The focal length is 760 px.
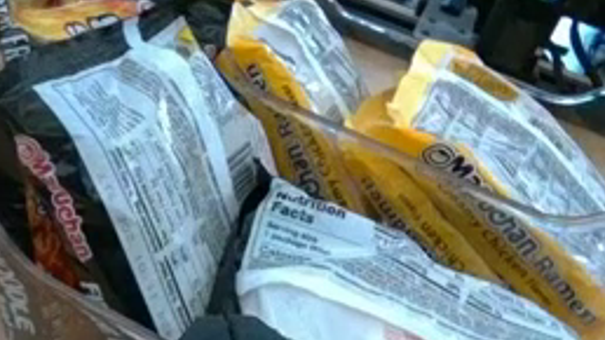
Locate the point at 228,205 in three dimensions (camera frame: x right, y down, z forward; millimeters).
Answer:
(-26, 12, 262)

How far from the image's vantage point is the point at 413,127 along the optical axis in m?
0.345

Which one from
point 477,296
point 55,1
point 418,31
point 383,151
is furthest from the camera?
point 418,31

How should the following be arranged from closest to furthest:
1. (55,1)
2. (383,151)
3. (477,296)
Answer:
1. (55,1)
2. (477,296)
3. (383,151)

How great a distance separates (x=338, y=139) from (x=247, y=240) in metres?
0.102

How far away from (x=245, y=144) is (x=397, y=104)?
0.324 ft

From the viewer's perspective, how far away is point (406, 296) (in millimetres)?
250

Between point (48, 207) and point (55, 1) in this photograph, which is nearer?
point (48, 207)

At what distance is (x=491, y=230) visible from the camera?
344 mm

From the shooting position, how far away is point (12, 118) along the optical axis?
0.205 meters

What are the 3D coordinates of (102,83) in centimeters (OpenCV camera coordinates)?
(-6.1, -2.6, 22.5)

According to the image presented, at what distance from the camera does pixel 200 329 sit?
0.323ft

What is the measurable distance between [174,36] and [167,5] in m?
0.017

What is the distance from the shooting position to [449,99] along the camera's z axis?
37.7 cm

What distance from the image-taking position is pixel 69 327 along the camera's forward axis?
244 millimetres

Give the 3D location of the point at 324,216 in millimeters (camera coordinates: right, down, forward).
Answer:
(7, 17, 271)

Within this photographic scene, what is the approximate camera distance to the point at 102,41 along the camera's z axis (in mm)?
238

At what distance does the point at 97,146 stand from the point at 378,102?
0.190 metres

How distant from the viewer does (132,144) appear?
0.224 metres

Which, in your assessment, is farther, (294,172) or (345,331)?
(294,172)

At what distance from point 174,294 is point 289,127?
133 mm

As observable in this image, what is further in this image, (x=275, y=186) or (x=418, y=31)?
(x=418, y=31)

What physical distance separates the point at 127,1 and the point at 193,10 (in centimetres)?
3.4
